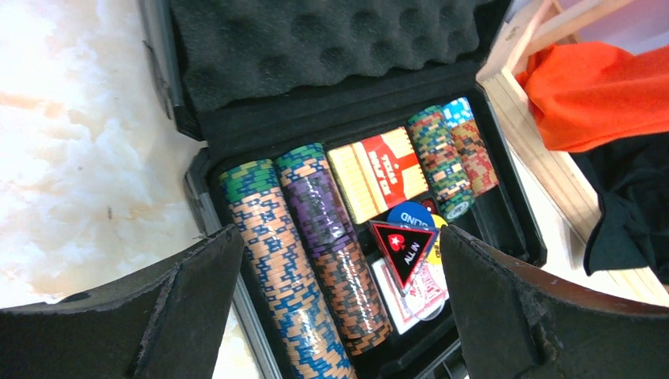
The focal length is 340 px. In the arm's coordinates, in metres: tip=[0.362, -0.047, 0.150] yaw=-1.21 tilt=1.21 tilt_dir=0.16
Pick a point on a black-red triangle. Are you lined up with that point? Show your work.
Black-red triangle: at (405, 253)
Spot straight below the gripper: (275, 252)
Error right in the picture: about 0.118 m
Error up in the picture: about 0.007 m
Picture right, in the arm's axes = (cos(yaw), sin(yaw)) = (cos(-1.21), sin(-1.21)) = (0.353, -0.936)
Picture up, in the arm's axes = (-sin(yaw), cos(yaw)) = (0.936, 0.353)
Move = error right * picture right + error up * picture up = 0.118 * (0.353, -0.936) + 0.007 * (0.936, 0.353) = (0.048, -0.108) m
New position = tip + move = (0.362, -0.047) + (0.048, -0.108) = (0.410, -0.155) m
Distance to move = sqrt(0.048^2 + (-0.108)^2) = 0.118 m
Lined up (within 0.02 m)? 0.118 >= 0.02, so no
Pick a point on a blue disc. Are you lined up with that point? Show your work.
Blue disc: at (409, 213)
Spot straight below the gripper: (275, 252)
Error right in the picture: about 0.130 m
Error up in the picture: about 0.043 m
Picture right, in the arm's axes = (cos(yaw), sin(yaw)) = (cos(-1.21), sin(-1.21)) = (0.353, -0.936)
Picture up, in the arm's axes = (-sin(yaw), cos(yaw)) = (0.936, 0.353)
Move = error right * picture right + error up * picture up = 0.130 * (0.353, -0.936) + 0.043 * (0.936, 0.353) = (0.086, -0.107) m
New position = tip + move = (0.362, -0.047) + (0.086, -0.107) = (0.448, -0.154) m
Distance to move = sqrt(0.086^2 + (-0.107)^2) = 0.137 m
Lined up (within 0.02 m)? 0.137 >= 0.02, so no
